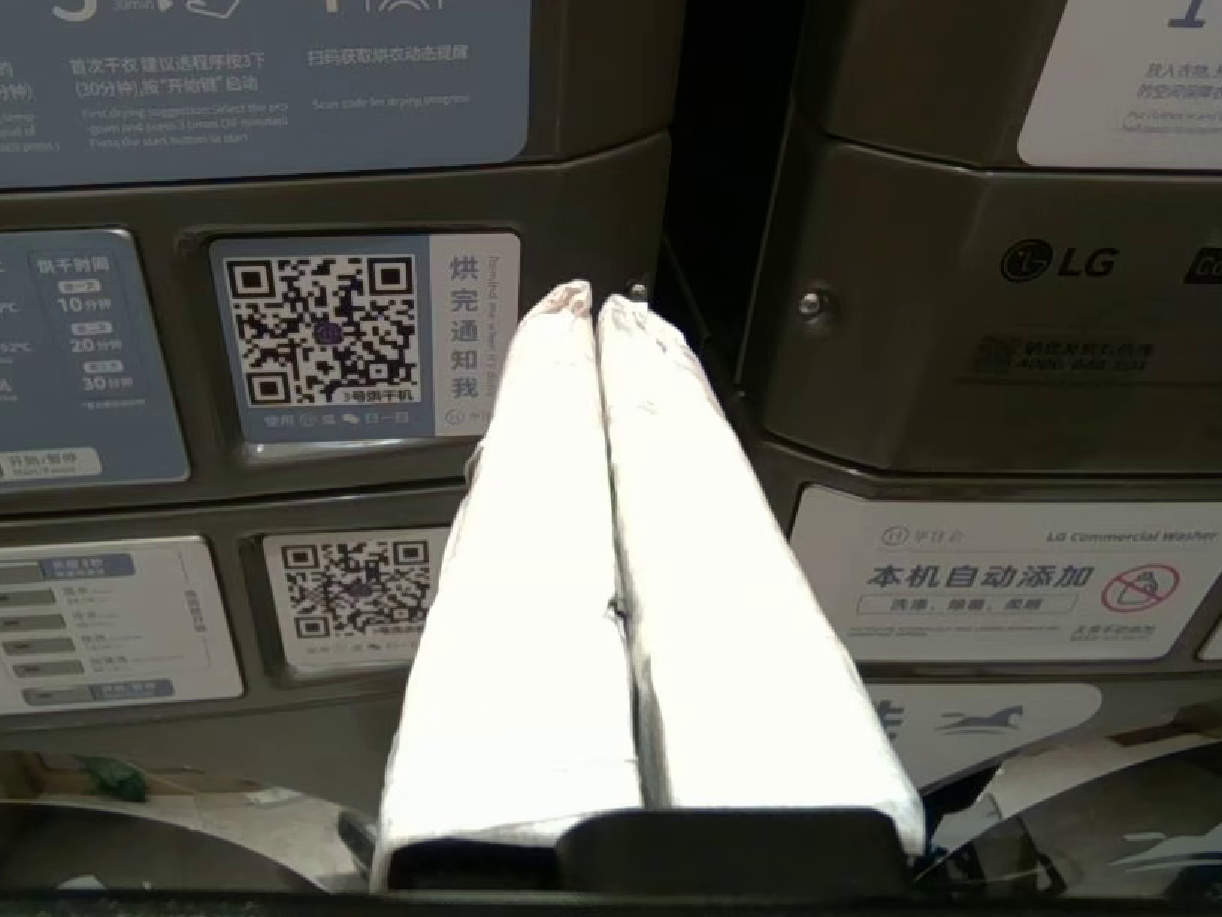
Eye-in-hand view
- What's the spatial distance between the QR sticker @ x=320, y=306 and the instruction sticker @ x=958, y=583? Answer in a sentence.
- Between the QR sticker @ x=320, y=306 and the instruction sticker @ x=958, y=583, the distance is 30.4 centimetres.
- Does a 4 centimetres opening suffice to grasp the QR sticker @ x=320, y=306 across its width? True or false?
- false
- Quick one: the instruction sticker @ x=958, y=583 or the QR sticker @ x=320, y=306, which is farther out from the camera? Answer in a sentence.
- Of the QR sticker @ x=320, y=306 and the instruction sticker @ x=958, y=583, the one farther from the camera is the instruction sticker.
